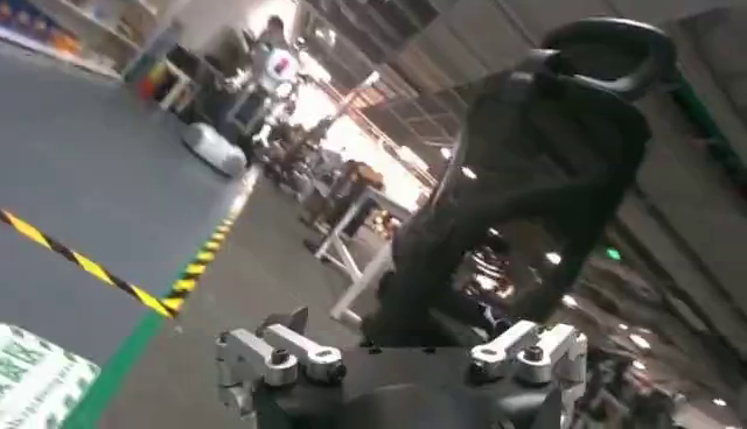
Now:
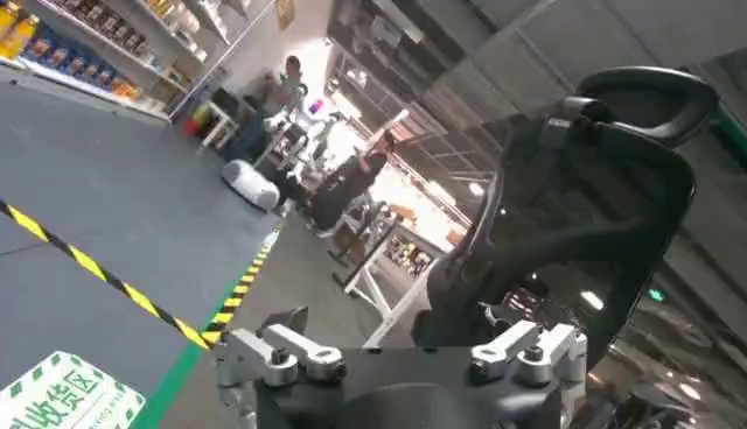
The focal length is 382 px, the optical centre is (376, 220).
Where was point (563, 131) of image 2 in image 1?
[526, 84]
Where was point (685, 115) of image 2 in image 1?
[645, 69]
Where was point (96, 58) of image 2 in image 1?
[28, 6]
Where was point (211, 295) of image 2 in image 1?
[172, 262]
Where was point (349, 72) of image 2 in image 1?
[317, 32]
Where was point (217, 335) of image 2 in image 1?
[180, 302]
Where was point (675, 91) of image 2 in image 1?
[636, 44]
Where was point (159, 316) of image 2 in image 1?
[113, 284]
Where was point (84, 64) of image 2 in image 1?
[12, 11]
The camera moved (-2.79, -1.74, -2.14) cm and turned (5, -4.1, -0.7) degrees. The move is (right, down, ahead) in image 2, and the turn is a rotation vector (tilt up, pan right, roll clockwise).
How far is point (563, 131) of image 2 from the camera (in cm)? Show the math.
Match in image 1: (526, 84)
Lens distortion: small
With the camera's turn undone = (526, 84) rotated by (-5, 4.1, 0.7) degrees = (555, 119)
Shift in y = 119 - 131 = -12 px
Pixels from centre = 119 - 220 = -101 px
Depth = (focal length * move down - pixels from centre * move ahead) / shift = (382 * (-1.74) - (-101) * (-2.14)) / (-12) = (-664.68 - 216.14) / (-12) = -880.82 / (-12) = 73.4 cm
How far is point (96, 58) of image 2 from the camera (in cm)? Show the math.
Match in image 1: (28, 6)
Lens distortion: small
With the camera's turn undone = (28, 6) rotated by (-5, 4.1, 0.7) degrees = (90, 55)
Shift in x = 90 - 96 = -6 px, too small to triangulate
Depth by eye ≈ 264.9 cm
